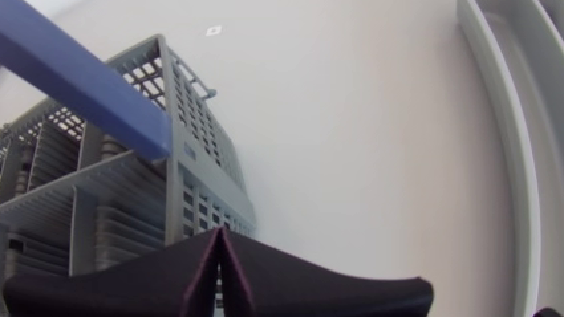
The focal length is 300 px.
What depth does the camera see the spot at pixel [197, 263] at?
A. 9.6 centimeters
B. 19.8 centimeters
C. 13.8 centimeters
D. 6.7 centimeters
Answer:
D.
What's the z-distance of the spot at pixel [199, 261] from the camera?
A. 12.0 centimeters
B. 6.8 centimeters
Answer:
B.
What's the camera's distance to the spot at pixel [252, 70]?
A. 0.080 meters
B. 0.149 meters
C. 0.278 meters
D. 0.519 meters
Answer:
C.
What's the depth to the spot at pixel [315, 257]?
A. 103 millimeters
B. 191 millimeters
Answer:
B.
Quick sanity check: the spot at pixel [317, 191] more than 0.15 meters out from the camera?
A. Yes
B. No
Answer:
A.
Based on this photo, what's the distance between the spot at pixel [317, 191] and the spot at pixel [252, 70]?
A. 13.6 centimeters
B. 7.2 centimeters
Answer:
A.
